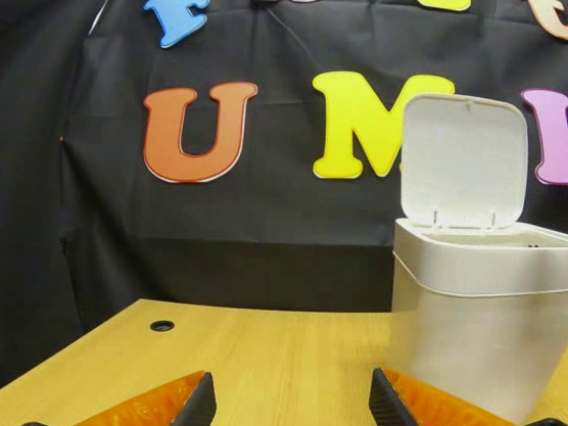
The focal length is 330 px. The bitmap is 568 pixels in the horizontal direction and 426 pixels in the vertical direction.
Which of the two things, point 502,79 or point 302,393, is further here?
point 502,79

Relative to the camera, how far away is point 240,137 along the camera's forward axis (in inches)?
28.03

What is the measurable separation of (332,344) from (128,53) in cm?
93.6

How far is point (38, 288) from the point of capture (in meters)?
0.598

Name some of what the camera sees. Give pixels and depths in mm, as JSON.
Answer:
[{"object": "wooden bench", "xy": [282, 398], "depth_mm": 365}]

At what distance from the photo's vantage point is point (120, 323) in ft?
1.912

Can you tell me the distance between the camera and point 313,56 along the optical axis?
2.272 ft

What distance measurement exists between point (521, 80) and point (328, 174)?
0.594 metres

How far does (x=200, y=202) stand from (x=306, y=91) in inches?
14.67

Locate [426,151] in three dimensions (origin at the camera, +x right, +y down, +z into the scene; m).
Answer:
(0.171, -0.088, 0.366)

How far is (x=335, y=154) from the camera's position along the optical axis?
69.2cm

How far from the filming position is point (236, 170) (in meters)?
0.714

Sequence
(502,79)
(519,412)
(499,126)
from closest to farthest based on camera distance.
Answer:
1. (519,412)
2. (499,126)
3. (502,79)

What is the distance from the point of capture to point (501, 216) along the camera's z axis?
1.167 ft

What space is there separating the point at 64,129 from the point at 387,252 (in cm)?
86.3

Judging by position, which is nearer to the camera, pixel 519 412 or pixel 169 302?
pixel 519 412

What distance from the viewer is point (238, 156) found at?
0.713 metres

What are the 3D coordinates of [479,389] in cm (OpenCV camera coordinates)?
(18.0, 18.1, 22.0)
